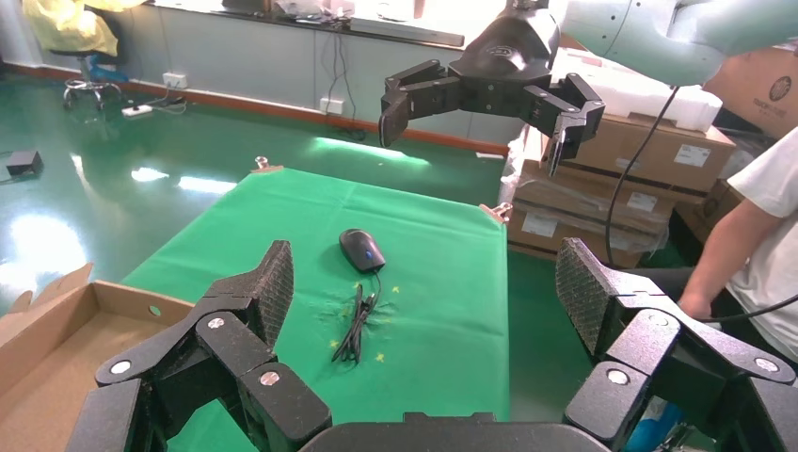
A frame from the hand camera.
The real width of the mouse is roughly 5.9 cm.
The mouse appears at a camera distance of 70.2 cm.
